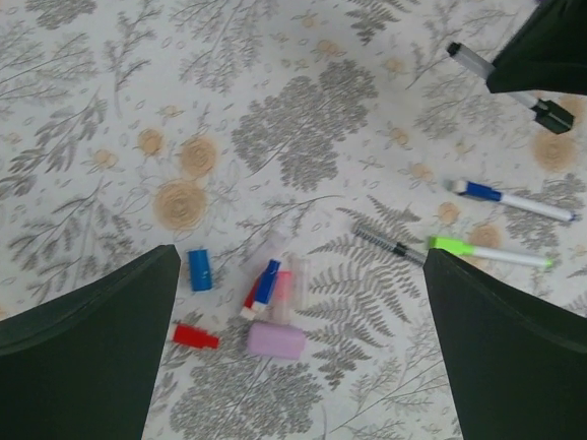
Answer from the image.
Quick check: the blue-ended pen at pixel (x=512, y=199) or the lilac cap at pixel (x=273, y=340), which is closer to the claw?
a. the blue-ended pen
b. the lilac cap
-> b. the lilac cap
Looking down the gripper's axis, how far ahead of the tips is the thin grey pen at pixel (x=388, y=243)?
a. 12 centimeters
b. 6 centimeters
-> a. 12 centimeters
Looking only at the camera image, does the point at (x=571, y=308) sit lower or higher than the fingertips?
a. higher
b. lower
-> b. lower
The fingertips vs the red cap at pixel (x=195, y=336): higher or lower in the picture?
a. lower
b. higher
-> b. higher
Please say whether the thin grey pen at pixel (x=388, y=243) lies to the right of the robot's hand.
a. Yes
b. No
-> a. Yes
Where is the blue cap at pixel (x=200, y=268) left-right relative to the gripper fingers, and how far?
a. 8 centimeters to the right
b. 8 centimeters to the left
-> b. 8 centimeters to the left
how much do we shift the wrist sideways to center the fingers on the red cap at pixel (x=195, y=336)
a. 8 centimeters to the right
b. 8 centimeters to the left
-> b. 8 centimeters to the left
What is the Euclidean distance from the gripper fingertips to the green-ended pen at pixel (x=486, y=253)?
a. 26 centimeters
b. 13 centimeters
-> a. 26 centimeters
